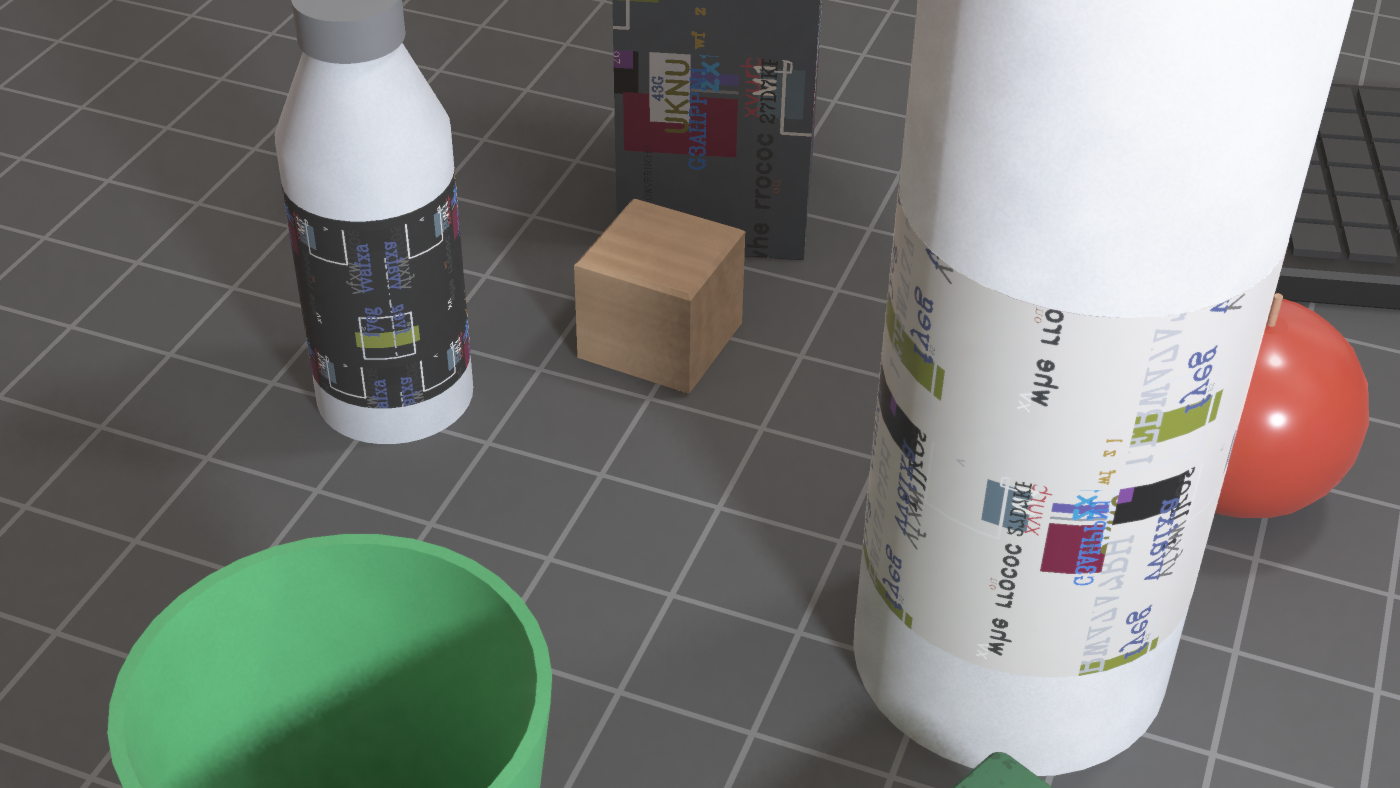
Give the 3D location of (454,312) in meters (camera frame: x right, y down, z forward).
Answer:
(-0.075, -0.025, 0.572)

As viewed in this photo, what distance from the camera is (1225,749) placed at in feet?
1.64

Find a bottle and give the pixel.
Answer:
(374,226)

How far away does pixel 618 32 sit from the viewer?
609 mm

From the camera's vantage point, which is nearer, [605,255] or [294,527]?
[294,527]

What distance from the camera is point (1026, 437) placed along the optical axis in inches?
16.42

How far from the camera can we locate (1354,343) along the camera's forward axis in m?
0.63

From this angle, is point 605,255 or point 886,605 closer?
point 886,605

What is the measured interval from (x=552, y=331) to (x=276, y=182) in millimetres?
139

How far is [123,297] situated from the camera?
2.107 feet

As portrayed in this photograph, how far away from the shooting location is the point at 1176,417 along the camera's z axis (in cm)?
41.4

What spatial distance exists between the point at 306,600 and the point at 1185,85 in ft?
0.70

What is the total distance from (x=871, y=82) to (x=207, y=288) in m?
0.28

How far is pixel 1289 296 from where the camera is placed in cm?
64.6

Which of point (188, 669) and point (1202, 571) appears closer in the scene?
point (188, 669)

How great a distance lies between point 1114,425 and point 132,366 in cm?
34.5

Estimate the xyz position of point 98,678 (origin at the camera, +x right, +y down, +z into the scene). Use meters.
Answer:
(-0.166, 0.078, 0.514)

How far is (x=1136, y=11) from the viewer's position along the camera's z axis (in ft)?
1.13
